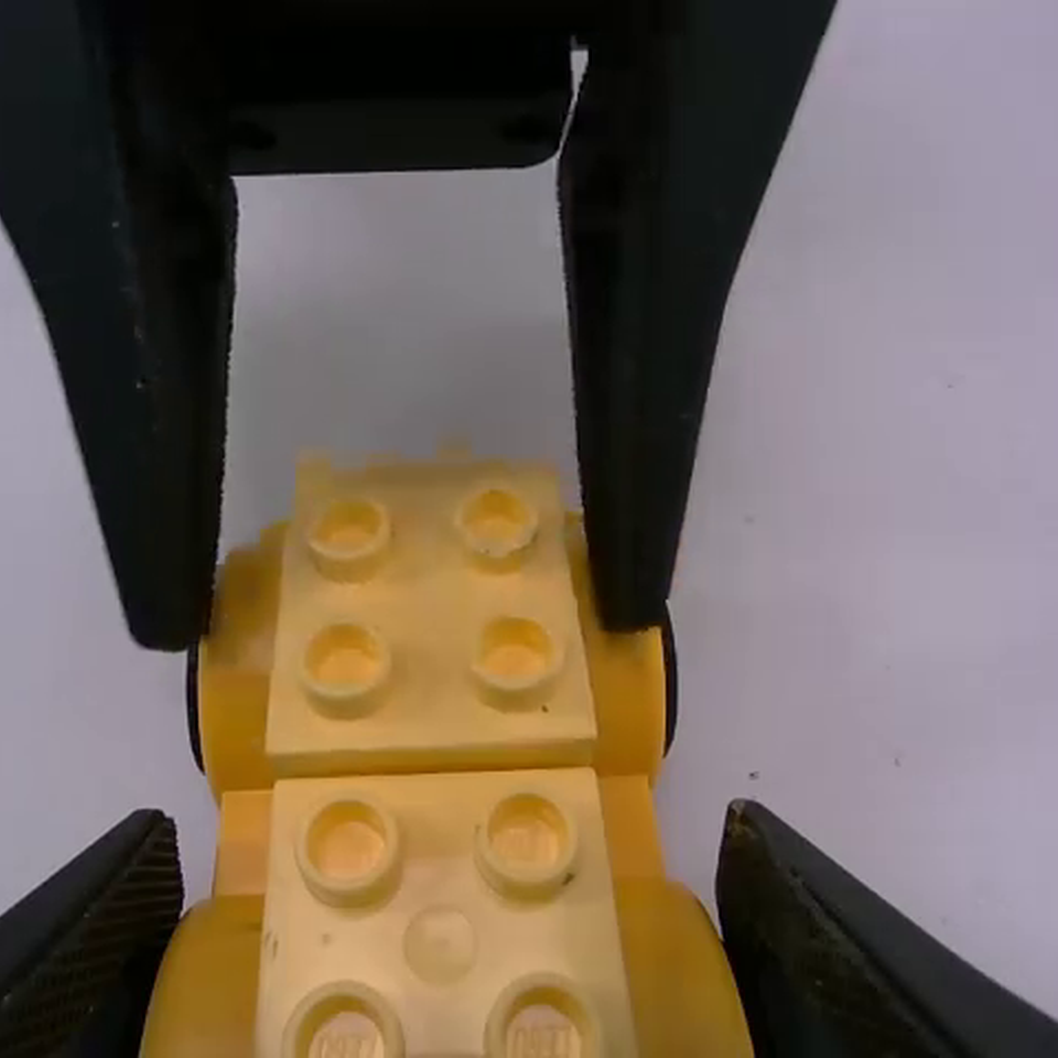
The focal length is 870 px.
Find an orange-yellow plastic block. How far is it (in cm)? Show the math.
Position in the image: (444, 909)
Edges: (265, 913), (616, 913)
Size in the image = 616 - 265 = 351 px
True size ~ 3.1 cm
Distance = focal length * true size / size in the image = 870 * 3.1 / 351 = 7.7 cm
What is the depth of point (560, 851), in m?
0.079
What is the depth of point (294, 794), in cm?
8.3
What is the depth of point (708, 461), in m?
0.162
